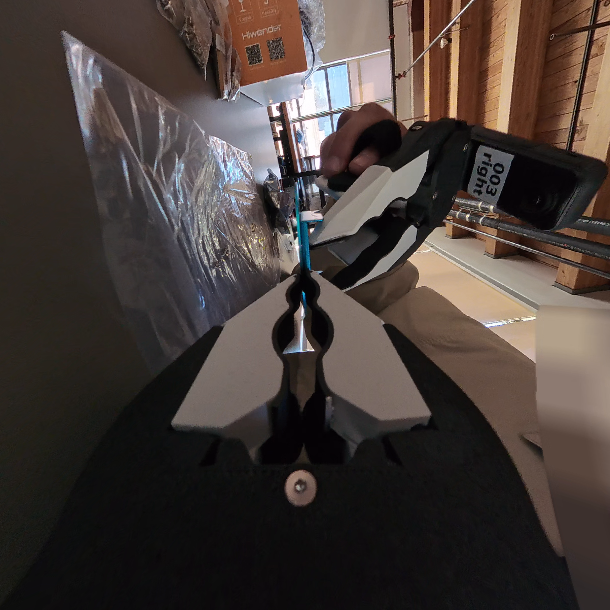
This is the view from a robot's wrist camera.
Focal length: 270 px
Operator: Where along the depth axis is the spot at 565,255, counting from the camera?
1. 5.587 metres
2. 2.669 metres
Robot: 2. 2.669 metres
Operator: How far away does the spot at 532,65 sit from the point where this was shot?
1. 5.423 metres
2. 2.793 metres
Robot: 2. 2.793 metres
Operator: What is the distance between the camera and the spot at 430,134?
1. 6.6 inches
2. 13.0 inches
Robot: 1. 6.6 inches
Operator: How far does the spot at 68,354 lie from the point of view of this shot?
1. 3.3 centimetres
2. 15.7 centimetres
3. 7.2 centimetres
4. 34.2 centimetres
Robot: 3. 7.2 centimetres
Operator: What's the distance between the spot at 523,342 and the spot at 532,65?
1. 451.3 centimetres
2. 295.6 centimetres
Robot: 2. 295.6 centimetres
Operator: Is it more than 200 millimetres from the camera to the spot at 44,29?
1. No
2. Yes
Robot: 1. No
